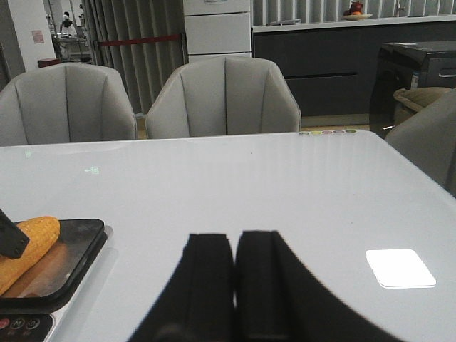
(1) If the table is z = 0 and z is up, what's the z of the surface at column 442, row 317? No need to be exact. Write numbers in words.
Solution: Zero millimetres.
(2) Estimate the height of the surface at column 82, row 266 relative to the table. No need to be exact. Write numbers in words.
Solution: Thirty-six millimetres.
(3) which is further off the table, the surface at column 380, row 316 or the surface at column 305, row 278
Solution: The surface at column 305, row 278.
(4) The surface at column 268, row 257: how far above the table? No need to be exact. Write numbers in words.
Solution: Two hundred eight millimetres.
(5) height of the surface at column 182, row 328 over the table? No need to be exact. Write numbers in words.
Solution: Two hundred fourteen millimetres.
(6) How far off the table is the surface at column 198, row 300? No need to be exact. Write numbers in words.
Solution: Two hundred twelve millimetres.
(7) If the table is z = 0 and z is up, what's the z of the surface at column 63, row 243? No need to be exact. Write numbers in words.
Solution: Forty millimetres.
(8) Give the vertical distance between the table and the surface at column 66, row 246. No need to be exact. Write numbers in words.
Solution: Forty-one millimetres.
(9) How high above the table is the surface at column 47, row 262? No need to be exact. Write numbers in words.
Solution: Forty millimetres.
